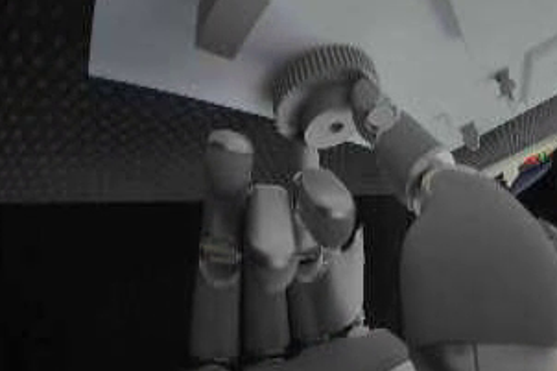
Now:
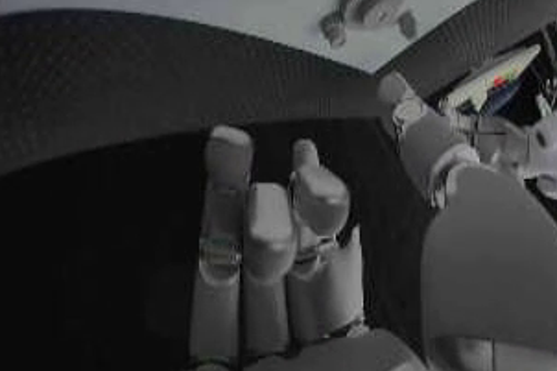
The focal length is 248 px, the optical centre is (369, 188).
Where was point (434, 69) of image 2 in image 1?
[478, 158]
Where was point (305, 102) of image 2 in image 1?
[362, 184]
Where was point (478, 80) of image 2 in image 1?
[512, 158]
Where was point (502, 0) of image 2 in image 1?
[550, 106]
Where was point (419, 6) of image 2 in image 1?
[481, 118]
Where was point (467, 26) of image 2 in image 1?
[516, 127]
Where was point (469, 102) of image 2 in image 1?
[501, 177]
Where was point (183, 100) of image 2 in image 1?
[259, 177]
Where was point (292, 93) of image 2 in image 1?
[354, 177]
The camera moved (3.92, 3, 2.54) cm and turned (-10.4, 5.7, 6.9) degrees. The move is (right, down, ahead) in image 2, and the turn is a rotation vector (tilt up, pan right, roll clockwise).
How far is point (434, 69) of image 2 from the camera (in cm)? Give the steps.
Same point in image 1: (478, 158)
Lens distortion: too large to triangulate
Estimated depth: about 49.1 cm
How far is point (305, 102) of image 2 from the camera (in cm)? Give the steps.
Same point in image 1: (362, 184)
Lens distortion: too large to triangulate
Estimated depth: about 33.8 cm
